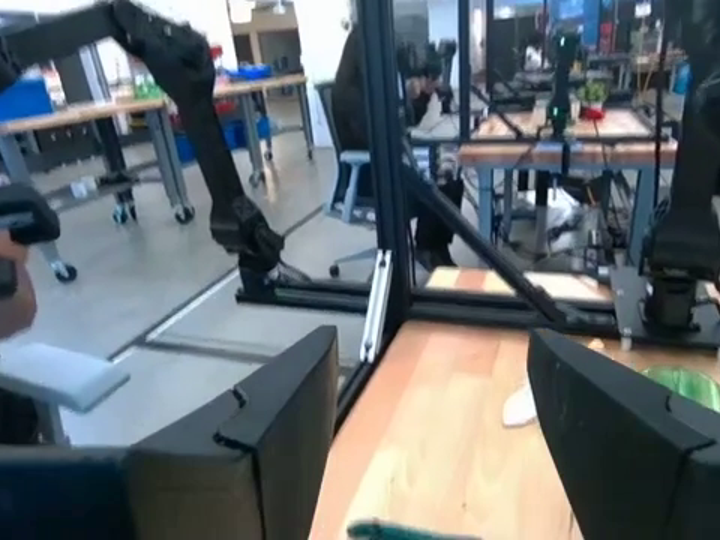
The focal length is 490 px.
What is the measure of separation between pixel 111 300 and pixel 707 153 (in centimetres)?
308.9

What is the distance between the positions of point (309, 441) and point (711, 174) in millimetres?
565

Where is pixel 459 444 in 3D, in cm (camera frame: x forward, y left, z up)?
(48.2, -10.0, -17.5)

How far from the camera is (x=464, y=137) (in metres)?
1.987

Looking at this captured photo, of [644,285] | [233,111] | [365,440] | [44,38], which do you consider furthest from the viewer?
[233,111]

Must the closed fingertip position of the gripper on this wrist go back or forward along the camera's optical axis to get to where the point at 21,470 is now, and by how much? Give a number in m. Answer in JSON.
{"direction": "back", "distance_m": 0.072}

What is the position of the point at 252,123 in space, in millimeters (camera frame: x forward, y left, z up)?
(5152, 1107, 1524)

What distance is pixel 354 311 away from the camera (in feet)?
2.464

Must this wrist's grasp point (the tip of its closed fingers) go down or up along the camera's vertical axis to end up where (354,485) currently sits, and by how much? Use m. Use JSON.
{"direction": "down", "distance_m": 0.182}

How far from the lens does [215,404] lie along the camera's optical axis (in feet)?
0.234

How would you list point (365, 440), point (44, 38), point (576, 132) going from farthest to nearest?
point (576, 132) > point (44, 38) > point (365, 440)

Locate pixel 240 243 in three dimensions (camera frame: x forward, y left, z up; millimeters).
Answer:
(774, 184, 41)

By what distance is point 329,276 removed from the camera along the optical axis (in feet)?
9.628

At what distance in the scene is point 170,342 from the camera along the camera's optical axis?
2.451 m

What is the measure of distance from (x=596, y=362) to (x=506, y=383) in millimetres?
505

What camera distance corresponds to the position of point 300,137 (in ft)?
21.223

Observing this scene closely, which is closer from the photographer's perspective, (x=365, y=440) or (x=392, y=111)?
(x=365, y=440)

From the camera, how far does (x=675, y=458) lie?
5.8 cm

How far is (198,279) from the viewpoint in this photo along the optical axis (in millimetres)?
3126

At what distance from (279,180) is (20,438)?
451.1 cm

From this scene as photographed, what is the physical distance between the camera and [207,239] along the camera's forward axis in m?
3.791

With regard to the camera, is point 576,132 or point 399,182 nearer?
point 399,182

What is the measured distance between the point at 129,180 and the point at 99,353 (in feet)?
6.696

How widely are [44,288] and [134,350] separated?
4.106 ft

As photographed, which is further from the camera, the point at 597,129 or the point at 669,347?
the point at 597,129

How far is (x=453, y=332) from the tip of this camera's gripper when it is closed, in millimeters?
580

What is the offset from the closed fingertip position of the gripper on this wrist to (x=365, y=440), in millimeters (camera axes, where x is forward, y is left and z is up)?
(396, 12, -158)
